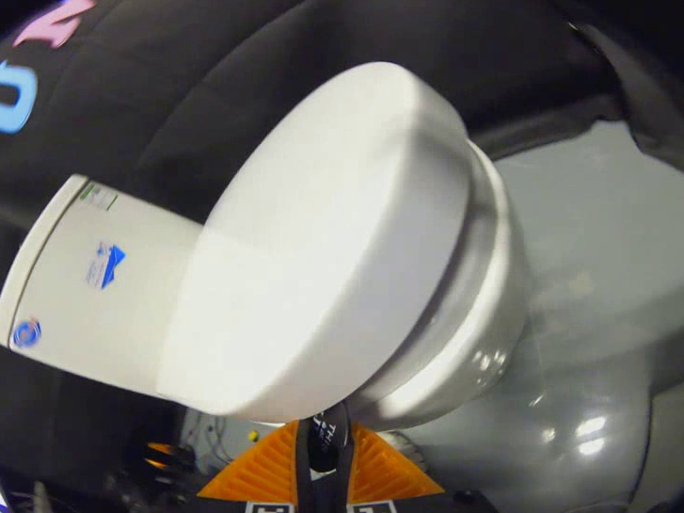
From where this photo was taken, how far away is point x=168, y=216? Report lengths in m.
0.492 metres, roughly.
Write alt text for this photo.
Tilted wrist-camera view of a closed white toilet, with orange gripper fingers in front of it.
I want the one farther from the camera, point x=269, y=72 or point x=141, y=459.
The more distant is point x=141, y=459.
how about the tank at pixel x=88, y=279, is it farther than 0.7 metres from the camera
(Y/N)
N.
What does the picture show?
A white toilet with its lid closed stands on a shiny grey floor against a black backdrop, with an orange and black gripper at the bottom edge of the view.
